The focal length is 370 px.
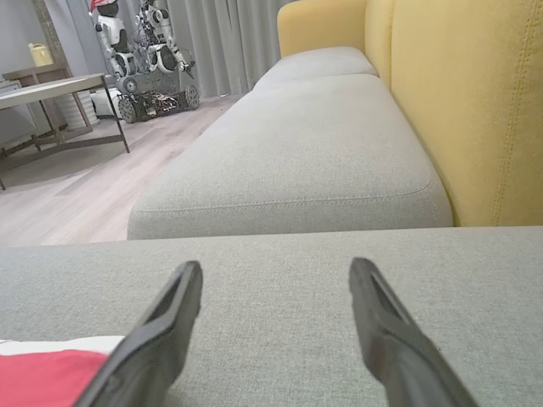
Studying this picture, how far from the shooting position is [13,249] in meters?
0.523

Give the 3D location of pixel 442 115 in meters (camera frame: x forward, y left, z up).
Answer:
(0.672, -0.302, 0.154)

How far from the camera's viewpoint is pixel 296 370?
236mm

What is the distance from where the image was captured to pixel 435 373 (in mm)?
69

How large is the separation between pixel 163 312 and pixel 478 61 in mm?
566

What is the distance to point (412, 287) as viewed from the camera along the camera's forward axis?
0.299 meters

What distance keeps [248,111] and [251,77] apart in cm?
285.0

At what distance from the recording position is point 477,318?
0.842 feet

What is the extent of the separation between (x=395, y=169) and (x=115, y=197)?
1424 mm

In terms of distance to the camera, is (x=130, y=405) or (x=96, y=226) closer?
(x=130, y=405)

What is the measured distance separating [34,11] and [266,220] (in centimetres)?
376.1

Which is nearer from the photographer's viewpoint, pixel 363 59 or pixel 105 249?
pixel 105 249

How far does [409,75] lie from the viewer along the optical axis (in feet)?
3.304

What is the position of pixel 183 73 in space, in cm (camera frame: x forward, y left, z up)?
(340.5, 77.7, 114.4)

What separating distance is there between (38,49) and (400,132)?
10.092 feet

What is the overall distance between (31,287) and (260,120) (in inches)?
26.73

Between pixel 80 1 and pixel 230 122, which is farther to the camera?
pixel 80 1

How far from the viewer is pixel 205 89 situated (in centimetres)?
388.7

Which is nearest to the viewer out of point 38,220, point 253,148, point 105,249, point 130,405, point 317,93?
point 130,405

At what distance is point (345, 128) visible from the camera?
0.809 m

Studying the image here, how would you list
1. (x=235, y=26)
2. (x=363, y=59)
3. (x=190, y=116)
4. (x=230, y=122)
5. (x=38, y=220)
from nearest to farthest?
(x=230, y=122) → (x=38, y=220) → (x=363, y=59) → (x=190, y=116) → (x=235, y=26)

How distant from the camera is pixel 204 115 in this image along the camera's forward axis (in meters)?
3.126

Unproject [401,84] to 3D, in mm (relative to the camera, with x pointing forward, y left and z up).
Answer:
(1127, -382, 349)
